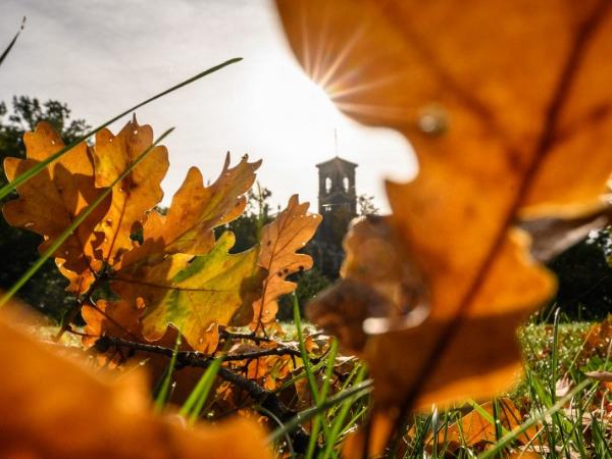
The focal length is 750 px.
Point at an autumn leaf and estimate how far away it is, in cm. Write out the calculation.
Pixel: (56, 197)
Endpoints: (36, 125), (79, 272)
Size in the image = sqrt((79 - 36)**2 + (272 - 125)**2) = 153 px
Physical size ~ 9.9 cm
Depth = focal length * physical size / size in the image = 750 * 9.9 / 153 = 48.5 cm
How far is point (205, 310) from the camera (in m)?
0.507
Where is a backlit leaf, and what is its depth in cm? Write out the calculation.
Pixel: (284, 255)
Endpoints: (260, 324), (298, 196)
Size in the image = sqrt((298 - 260)**2 + (324 - 196)**2) = 134 px
Physical size ~ 10.6 cm
Depth = focal length * physical size / size in the image = 750 * 10.6 / 134 = 59.3 cm
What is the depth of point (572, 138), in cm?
22.5
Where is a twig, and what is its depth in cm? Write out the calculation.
Pixel: (227, 376)
Endpoints: (103, 336), (309, 436)
Size in the image = sqrt((309 - 103)**2 + (436 - 336)**2) = 229 px
Physical size ~ 12.9 cm
Depth = focal length * physical size / size in the image = 750 * 12.9 / 229 = 42.2 cm
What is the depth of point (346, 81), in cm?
22.3
